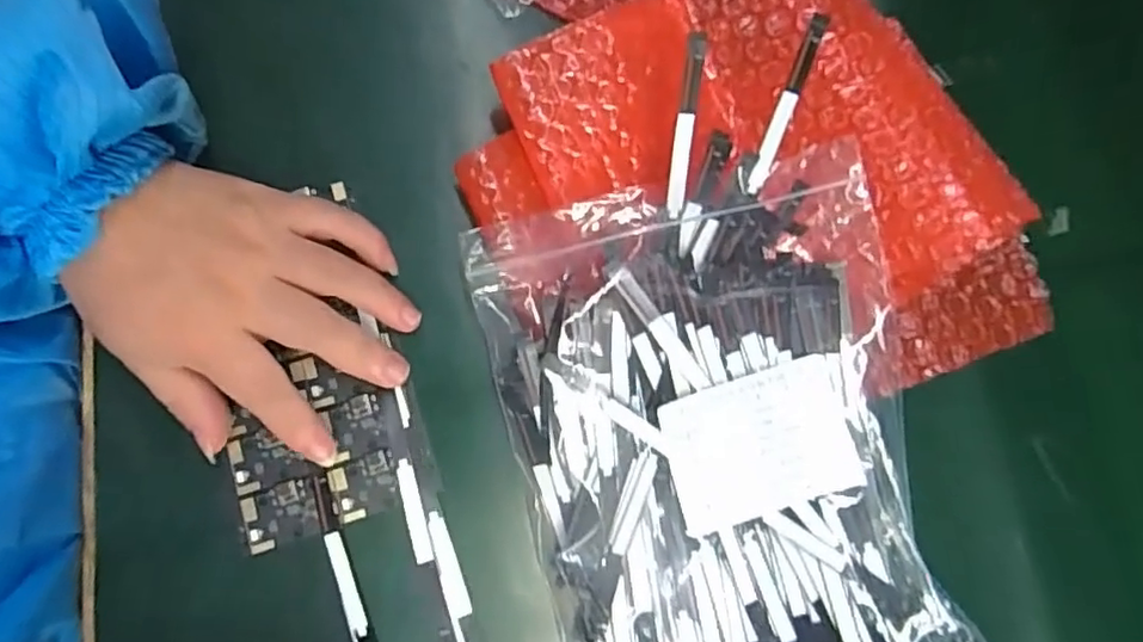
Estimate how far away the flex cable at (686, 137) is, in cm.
25.5
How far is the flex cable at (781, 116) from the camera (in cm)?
25.9
